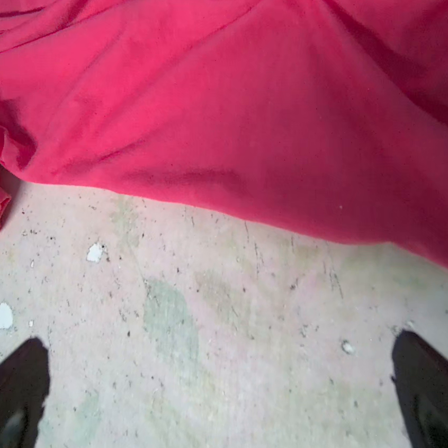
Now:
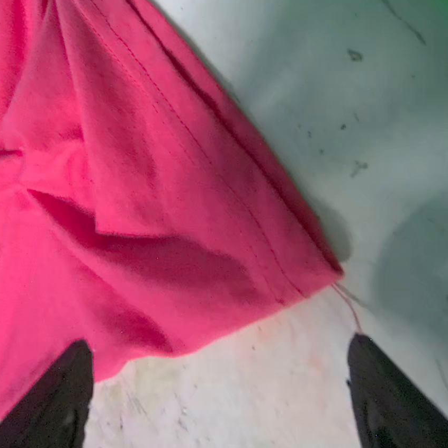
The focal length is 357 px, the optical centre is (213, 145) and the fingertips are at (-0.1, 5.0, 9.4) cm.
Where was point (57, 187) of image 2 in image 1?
[368, 9]
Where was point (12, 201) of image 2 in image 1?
out of view
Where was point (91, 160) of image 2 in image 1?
out of view
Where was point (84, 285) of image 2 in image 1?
[348, 139]
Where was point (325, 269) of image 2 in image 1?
out of view
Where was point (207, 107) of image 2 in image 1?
out of view
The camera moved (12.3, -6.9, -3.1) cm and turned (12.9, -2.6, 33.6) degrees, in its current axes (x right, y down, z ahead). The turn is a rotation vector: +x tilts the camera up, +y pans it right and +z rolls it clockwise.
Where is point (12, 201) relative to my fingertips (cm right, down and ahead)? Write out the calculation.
Match in image 1: out of view, so can't triangulate
Estimated depth ≈ 20.7 cm
Right of the camera ≈ -11.7 cm
Down from the camera ≈ 3.0 cm
Offset = (right, down, depth) − fingertips = (-11.7, 3.0, 20.7) − (-0.1, 5.0, 9.4) = (-11.6, -2.0, 11.3) cm
Would the fingertips close on that exact spot? no
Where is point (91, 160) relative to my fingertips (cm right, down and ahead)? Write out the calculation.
Match in image 1: out of view, so can't triangulate
Estimated depth ≈ 15.6 cm
Right of the camera = (x − centre x) × depth / focal length = (91 − 213) × 15.6 / 357 = -5.3 cm
Down from the camera = (y − centre y) × depth / focal length = (160 − 145) × 15.6 / 357 = 0.7 cm
Offset = (right, down, depth) − fingertips = (-5.3, 0.7, 15.6) − (-0.1, 5.0, 9.4) = (-5.2, -4.3, 6.2) cm
Would the fingertips close on that exact spot? no
